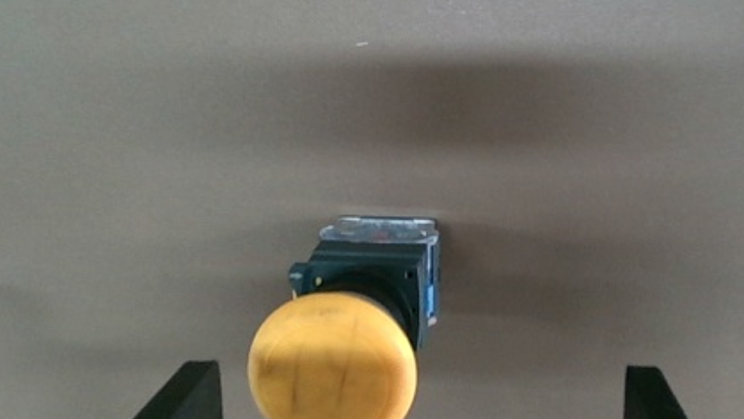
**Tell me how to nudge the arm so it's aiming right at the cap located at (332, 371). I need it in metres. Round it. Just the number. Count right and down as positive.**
(-0.02, -0.01)

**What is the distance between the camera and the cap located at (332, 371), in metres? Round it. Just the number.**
0.15

